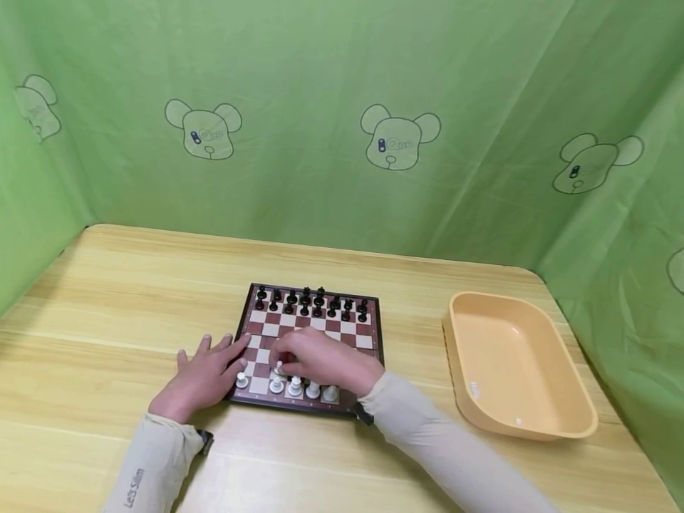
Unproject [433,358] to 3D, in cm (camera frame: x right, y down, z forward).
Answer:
(14.5, 18.6, 59.8)

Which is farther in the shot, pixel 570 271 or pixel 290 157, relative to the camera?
pixel 570 271

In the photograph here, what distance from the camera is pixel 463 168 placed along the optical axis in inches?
24.87

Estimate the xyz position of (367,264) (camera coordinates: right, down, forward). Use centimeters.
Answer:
(5.2, 1.8, 76.5)

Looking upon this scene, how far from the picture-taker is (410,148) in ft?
1.941

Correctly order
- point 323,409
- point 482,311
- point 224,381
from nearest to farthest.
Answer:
point 224,381
point 323,409
point 482,311

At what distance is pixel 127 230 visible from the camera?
2.271 feet

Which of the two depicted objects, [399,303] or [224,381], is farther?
[399,303]

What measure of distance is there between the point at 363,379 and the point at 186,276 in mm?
422

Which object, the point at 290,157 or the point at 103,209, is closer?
the point at 290,157

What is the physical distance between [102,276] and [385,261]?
58.2 centimetres

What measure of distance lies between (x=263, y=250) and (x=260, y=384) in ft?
1.082

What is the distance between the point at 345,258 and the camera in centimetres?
76.4

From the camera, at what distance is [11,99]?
42.8 cm

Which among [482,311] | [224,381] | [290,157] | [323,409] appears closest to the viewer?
[224,381]

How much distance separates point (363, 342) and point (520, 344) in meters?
0.270

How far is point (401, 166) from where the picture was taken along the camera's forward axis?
2.039 ft

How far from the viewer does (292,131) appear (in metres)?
0.567

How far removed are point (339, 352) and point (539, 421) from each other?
329 mm

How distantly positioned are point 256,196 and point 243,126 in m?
0.156

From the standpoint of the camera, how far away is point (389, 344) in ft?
1.998

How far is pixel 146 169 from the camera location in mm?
605

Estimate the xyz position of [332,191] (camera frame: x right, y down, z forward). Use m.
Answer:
(-0.019, -0.138, 0.661)
